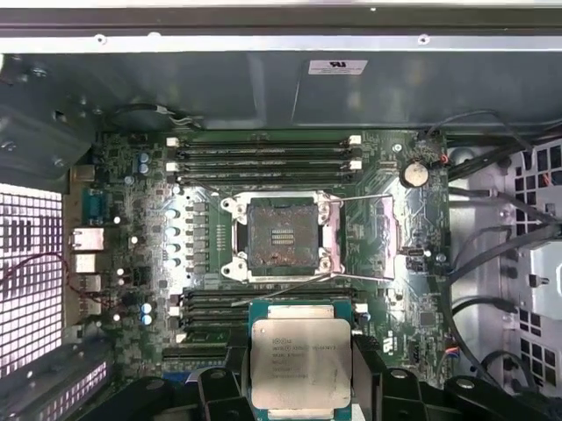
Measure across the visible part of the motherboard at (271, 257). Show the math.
Actual span ≈ 30.1 cm
Edges: (75, 257), (448, 257)
Span in the image = 448 - 75 = 373 px
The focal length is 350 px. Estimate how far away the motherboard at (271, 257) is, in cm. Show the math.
Depth = focal length * actual span / span in the image = 350 * 30.1 / 373 = 28.2 cm
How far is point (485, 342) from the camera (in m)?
0.308
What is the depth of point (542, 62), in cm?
16.6
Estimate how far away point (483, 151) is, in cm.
31.6
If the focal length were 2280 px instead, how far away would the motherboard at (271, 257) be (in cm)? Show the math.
Depth = focal length * actual span / span in the image = 2280 * 30.1 / 373 = 184.0 cm
